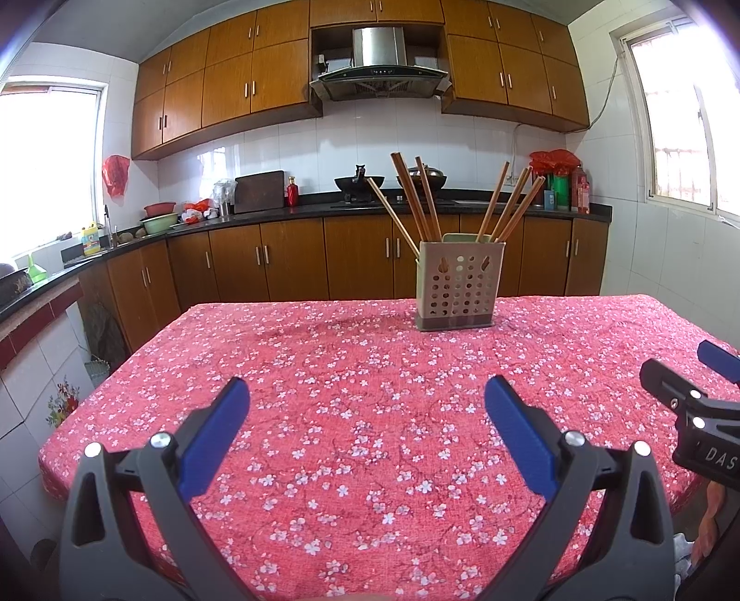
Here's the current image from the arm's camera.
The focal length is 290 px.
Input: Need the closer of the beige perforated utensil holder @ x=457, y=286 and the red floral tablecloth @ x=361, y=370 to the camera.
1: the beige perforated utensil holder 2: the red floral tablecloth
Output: 2: the red floral tablecloth
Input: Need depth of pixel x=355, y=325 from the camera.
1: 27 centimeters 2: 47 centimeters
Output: 2: 47 centimeters
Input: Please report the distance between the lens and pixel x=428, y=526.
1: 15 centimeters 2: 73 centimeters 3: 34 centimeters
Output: 1: 15 centimeters
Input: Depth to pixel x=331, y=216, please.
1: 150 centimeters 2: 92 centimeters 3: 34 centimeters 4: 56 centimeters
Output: 1: 150 centimeters
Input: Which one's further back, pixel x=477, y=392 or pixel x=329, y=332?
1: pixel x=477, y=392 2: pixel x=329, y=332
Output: 2: pixel x=329, y=332
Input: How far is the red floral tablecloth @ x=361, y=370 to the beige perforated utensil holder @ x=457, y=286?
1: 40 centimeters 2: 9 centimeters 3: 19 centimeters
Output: 3: 19 centimeters
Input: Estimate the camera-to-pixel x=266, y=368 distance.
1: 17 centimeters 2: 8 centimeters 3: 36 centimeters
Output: 3: 36 centimeters
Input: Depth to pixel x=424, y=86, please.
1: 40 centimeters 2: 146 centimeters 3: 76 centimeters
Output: 2: 146 centimeters
